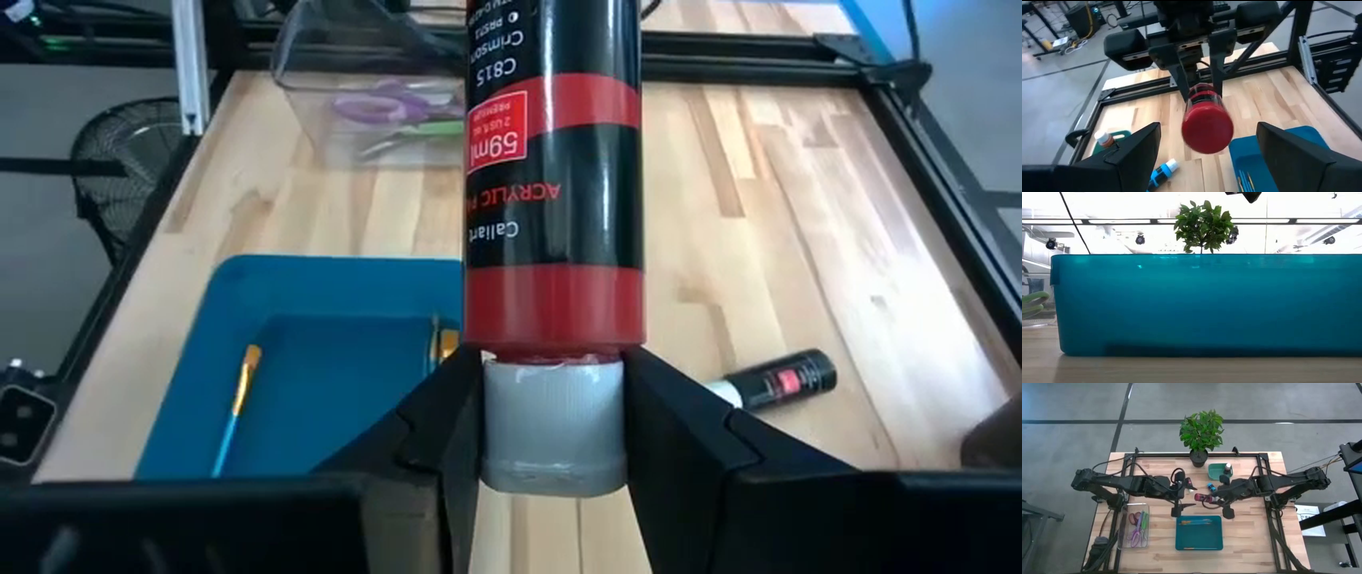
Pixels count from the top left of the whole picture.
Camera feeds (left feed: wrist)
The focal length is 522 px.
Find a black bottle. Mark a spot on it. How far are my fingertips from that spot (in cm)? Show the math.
Where the fingertips would meet: at (559, 372), depth ≈ 10.9 cm
Black bottle: at (778, 382), depth ≈ 36.2 cm
Forward = object depth − fingertip depth = 36.2 − 10.9 = 25.3 cm
Right of the fingertips ≈ 17.8 cm
Down from the fingertips ≈ 5.1 cm
Total distance = √(forward² + right² + down²) = √(25.3² + 17.8² + 5.1²) = 31.4 cm
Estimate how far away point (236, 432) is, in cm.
36.2
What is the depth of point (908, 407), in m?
0.388
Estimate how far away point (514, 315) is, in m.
0.082
